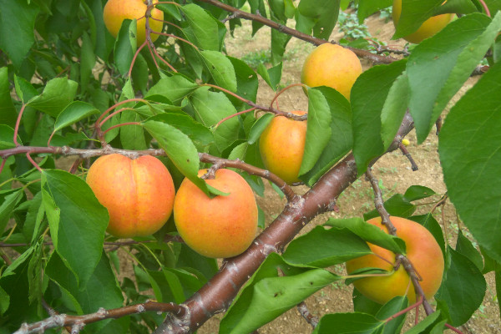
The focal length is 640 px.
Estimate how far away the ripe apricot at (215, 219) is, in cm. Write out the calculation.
Endpoints: (220, 168), (220, 258)
True span ≈ 5.3 cm
Span in pixels = 258 - 168 = 90 px
Depth = focal length * true span / span in pixels = 640 * 5.3 / 90 = 37.7 cm
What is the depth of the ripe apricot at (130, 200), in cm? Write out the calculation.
Endpoints: (86, 182), (173, 182)
True span ≈ 5.1 cm
Span in pixels = 173 - 86 = 87 px
Depth = focal length * true span / span in pixels = 640 * 5.1 / 87 = 37.5 cm
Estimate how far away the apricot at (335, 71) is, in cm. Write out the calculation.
Endpoints: (306, 58), (357, 78)
True span ≈ 4.2 cm
Span in pixels = sqrt((357 - 306)^2 + (78 - 58)^2) = 55 px
Depth = focal length * true span / span in pixels = 640 * 4.2 / 55 = 48.9 cm
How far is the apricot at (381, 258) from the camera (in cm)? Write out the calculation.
Endpoints: (345, 263), (444, 262)
True span ≈ 5.9 cm
Span in pixels = sqrt((444 - 345)^2 + (263 - 262)^2) = 99 px
Depth = focal length * true span / span in pixels = 640 * 5.9 / 99 = 38.1 cm
